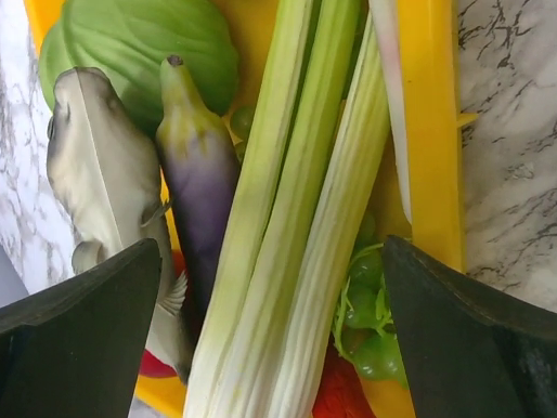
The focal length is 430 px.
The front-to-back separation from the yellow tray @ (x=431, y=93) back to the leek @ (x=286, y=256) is 1.8 in.
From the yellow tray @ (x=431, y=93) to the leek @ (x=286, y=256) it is 3.1 in.
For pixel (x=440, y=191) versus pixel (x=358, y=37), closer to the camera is pixel (x=440, y=191).
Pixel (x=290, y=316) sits 6.7 in from the camera.
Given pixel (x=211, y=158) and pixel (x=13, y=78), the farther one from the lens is pixel (x=13, y=78).
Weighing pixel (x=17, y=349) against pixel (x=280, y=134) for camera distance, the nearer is pixel (x=17, y=349).
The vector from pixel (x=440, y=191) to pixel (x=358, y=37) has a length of 2.5 in.
